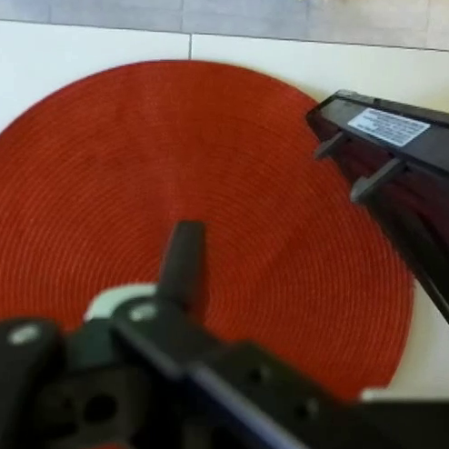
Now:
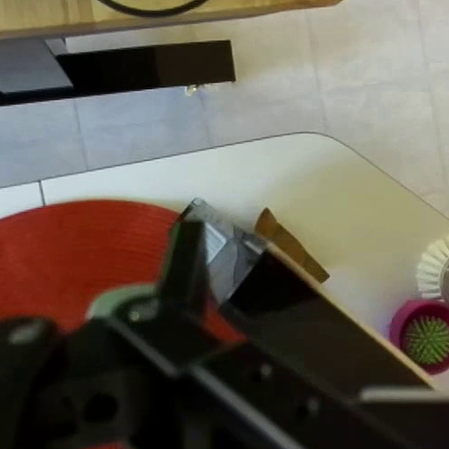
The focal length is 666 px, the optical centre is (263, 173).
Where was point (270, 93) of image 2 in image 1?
[375, 18]
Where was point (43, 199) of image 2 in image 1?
[190, 52]
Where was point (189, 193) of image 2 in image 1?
[332, 83]
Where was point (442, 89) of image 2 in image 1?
out of view
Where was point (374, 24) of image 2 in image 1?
out of view
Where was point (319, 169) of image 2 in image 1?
out of view
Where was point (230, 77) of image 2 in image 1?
out of view
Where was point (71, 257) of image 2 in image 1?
[203, 117]
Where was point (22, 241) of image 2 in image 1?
[160, 88]
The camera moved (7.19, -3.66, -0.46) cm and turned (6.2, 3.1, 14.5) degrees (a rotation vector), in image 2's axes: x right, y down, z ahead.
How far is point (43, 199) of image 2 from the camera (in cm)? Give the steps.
Match in image 1: (190, 52)
Lens distortion: small
With the camera's turn undone = (190, 52) rotated by (-6.2, -3.1, -14.5) degrees = (136, 150)
Shift in x = 136 − 43 = 93 px
Pixels from centre = 136 − 263 = -127 px
Depth = (focal length × move right − pixels from centre × move ahead) / shift = (666 × 7.19 − (-127) × (-0.46)) / 93 = (4788.54 − 58.42) / 93 = 4730.12 / 93 = 50.9 cm
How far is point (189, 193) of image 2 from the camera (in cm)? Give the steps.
Match in image 1: (332, 83)
Lens distortion: small
With the camera's turn undone = (332, 83) rotated by (-6.2, -3.1, -14.5) degrees = (280, 145)
Shift in x = 280 − 189 = 91 px
Pixels from centre = 280 − 263 = 17 px
Depth = (focal length × move right − pixels from centre × move ahead) / shift = (666 × 7.19 − 17 × (-0.46)) / 91 = (4788.54 − (-7.82)) / 91 = 4796.36 / 91 = 52.7 cm
